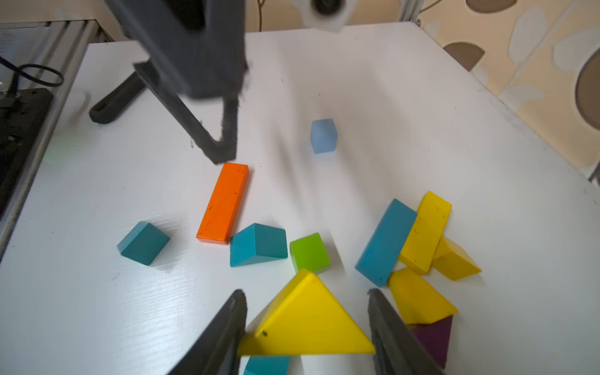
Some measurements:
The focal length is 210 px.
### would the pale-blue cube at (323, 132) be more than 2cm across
yes

